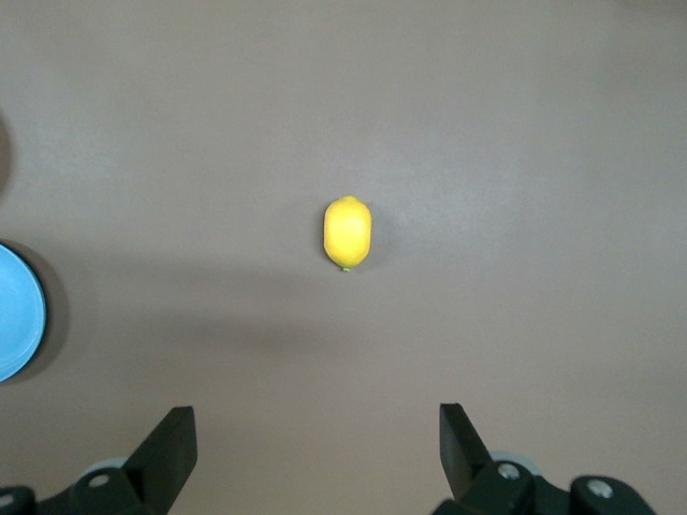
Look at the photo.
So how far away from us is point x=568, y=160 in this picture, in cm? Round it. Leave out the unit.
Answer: 53
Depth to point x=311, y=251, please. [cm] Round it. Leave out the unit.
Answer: 54
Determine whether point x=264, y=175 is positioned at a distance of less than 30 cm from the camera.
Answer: No
